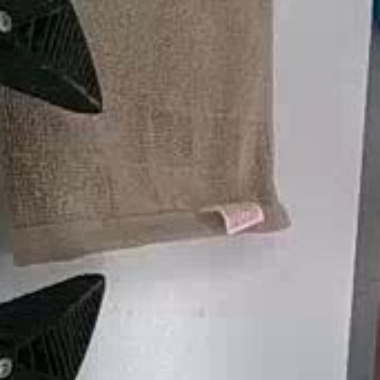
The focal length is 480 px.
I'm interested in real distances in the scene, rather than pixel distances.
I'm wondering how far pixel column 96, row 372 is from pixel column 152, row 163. 10.3 cm.
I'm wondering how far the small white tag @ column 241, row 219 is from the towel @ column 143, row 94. 8.7 cm.
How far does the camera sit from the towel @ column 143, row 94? 24.8 cm.
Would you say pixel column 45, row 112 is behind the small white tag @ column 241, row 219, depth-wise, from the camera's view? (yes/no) No.
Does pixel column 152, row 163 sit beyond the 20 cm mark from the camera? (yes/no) Yes.
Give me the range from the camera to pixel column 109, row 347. 24.0 cm.
